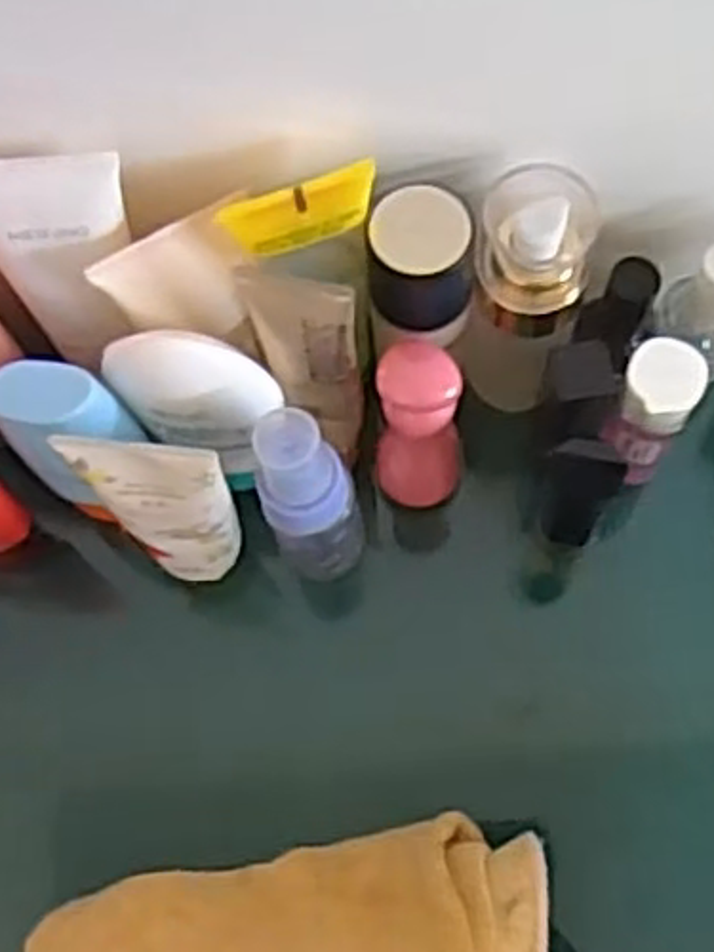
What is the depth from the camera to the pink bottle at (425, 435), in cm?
41.2
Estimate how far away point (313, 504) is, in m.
0.383
